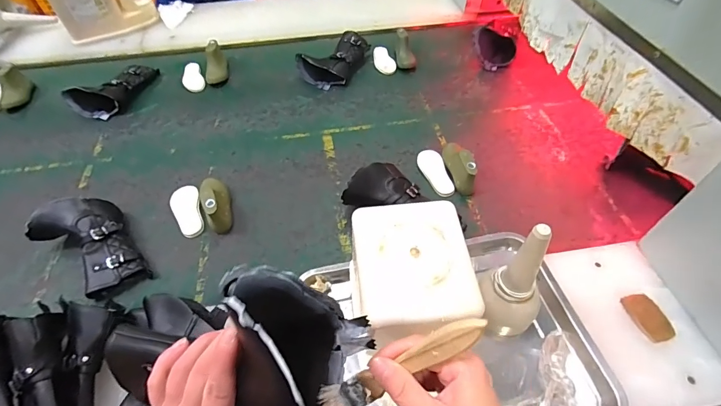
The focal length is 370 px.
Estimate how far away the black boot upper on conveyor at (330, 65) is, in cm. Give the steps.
Opposite edges: (301, 76), (369, 45)
Actual size ≈ 20.6 cm
Size in pixels = sqrt((369 - 301)^2 + (76 - 45)^2) = 75 px
Distance from the camera = focal length * actual size / size in pixels = 370 * 20.6 / 75 = 101.6 cm
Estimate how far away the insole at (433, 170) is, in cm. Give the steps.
Opposite edges: (425, 149), (446, 197)
Actual size ≈ 11.1 cm
Size in pixels = sqrt((446 - 425)^2 + (197 - 149)^2) = 52 px
Distance from the camera = focal length * actual size / size in pixels = 370 * 11.1 / 52 = 79.0 cm
